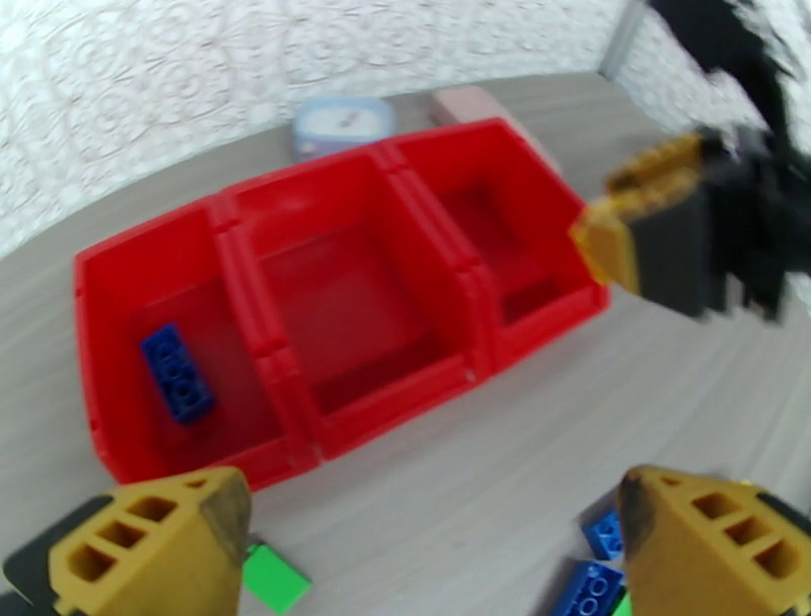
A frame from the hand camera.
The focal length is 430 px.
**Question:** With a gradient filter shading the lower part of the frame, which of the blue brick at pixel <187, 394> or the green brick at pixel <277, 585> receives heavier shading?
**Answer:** The green brick

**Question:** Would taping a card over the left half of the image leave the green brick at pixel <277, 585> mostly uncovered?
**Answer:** No

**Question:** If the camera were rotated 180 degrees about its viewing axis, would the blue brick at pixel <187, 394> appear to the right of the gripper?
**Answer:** Yes

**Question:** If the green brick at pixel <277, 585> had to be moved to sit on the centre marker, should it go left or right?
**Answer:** Right

